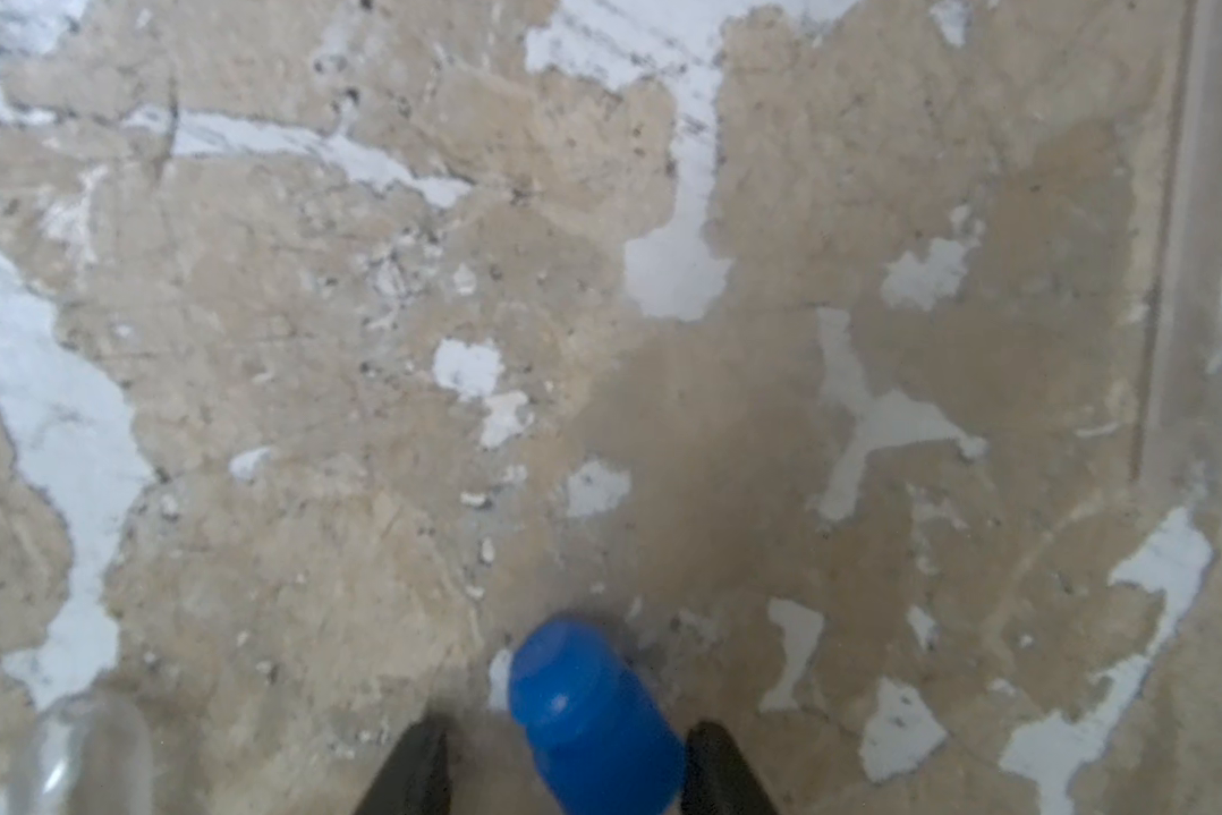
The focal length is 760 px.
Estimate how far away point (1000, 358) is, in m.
0.104
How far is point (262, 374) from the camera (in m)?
0.085
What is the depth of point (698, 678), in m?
0.103
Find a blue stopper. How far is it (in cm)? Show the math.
Pixel: (607, 747)
Edges: (536, 766), (648, 692)
Span in the image = sqrt((648 - 536)^2 + (766 - 692)^2) = 134 px
True span: about 1.5 cm
Depth = focal length * true span / span in the image = 760 * 1.5 / 134 = 8.5 cm
